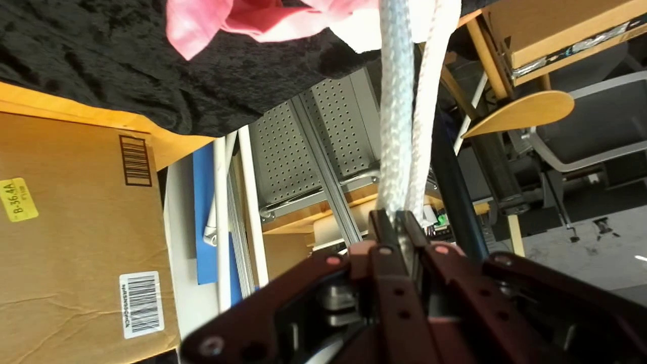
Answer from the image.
i need the depth for the surface at x=245, y=150
(Unit: metres) Number only.
=> 1.197
distance from the cardboard box at x=76, y=228 to the surface at x=475, y=277? (Unit: metres) Number only.
=> 0.482
Which is the more distant of the cardboard box at x=76, y=228 and the surface at x=308, y=281?
=> cardboard box at x=76, y=228
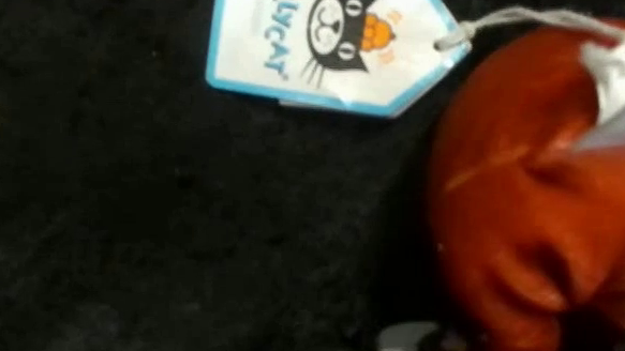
i need the depth for the surface at x=89, y=234
(Unit: metres) Number only.
=> 0.168
distance from the soft toy at x=604, y=212 to the paper tag at x=336, y=24? (Unit: metres) Number only.
=> 0.074
Which is the more distant of the soft toy at x=604, y=212 and the paper tag at x=336, y=24?
=> paper tag
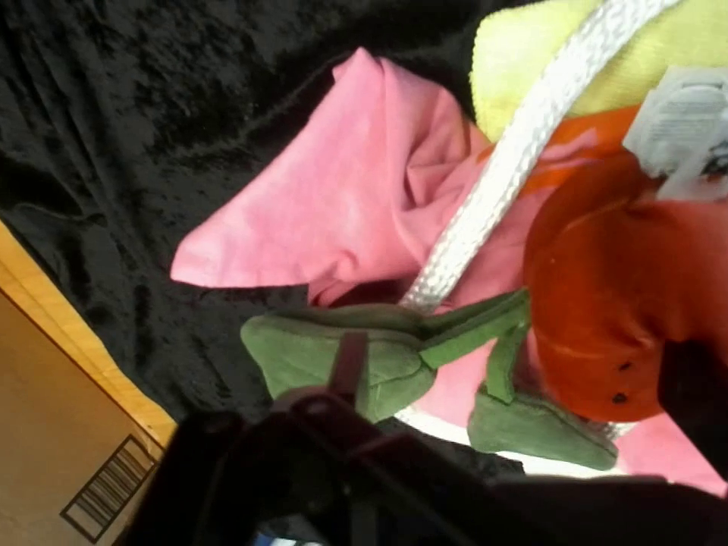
i need the depth for the red-and-white plush toy at x=638, y=280
(Unit: metres) Number only.
=> 0.149
distance from the surface at x=82, y=35 to the red-and-white plush toy at x=638, y=280? (Unit: metres) Number only.
=> 0.272
Which is the more distant of the surface at x=92, y=357 and the surface at x=600, y=362?
=> surface at x=92, y=357
